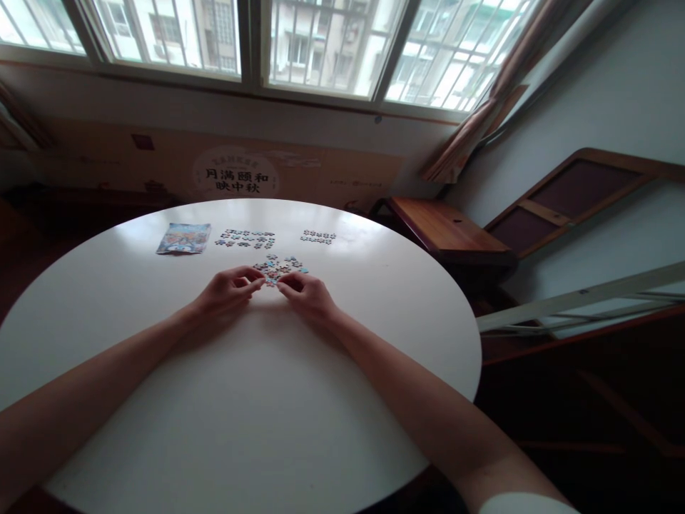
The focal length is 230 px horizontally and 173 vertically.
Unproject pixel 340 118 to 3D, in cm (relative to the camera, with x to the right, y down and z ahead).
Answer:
(-1.8, -102.8, 128.4)

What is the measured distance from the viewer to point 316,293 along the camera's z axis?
344mm

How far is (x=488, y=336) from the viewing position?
1.382 m

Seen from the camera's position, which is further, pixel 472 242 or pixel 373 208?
pixel 373 208

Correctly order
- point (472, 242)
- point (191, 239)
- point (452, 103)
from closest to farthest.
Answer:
1. point (191, 239)
2. point (472, 242)
3. point (452, 103)

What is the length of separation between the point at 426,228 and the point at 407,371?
1125mm

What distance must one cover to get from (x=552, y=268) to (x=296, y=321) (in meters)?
1.344

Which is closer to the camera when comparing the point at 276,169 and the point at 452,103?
the point at 276,169

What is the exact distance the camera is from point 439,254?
3.811 ft

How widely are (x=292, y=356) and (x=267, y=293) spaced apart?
0.146 m

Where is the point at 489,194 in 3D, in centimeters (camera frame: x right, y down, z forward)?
(83.3, -48.1, 147.7)

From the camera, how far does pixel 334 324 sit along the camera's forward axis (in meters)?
0.324

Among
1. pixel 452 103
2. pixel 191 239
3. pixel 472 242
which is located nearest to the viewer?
pixel 191 239

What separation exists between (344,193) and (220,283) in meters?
1.507

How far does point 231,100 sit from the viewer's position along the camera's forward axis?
111.1cm

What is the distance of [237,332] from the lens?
1.041 feet

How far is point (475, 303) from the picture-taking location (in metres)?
1.454

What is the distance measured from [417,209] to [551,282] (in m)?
0.779

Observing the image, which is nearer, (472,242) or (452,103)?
(472,242)

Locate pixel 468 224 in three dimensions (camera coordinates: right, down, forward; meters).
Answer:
(0.708, -0.252, 1.454)

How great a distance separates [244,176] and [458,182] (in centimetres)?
140.6

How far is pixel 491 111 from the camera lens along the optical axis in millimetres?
1353

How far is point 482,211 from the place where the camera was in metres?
1.499
